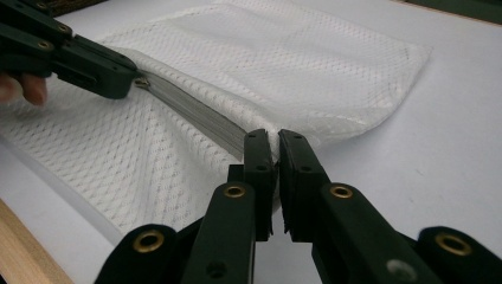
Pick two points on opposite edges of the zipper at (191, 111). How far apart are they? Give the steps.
True size ≈ 1.5 cm
Edge pixels: (186, 119), (200, 101)
Size in pixels = sqrt((200 - 186)^2 + (119 - 101)^2) = 23 px
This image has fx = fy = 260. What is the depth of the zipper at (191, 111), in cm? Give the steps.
Depth = focal length * true size / size in pixels = 260 * 1.5 / 23 = 17.0 cm
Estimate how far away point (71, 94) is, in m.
0.217
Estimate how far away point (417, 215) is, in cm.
15.8
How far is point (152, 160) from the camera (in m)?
0.165
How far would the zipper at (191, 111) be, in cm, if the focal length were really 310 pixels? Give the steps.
Depth = focal length * true size / size in pixels = 310 * 1.5 / 23 = 20.2 cm
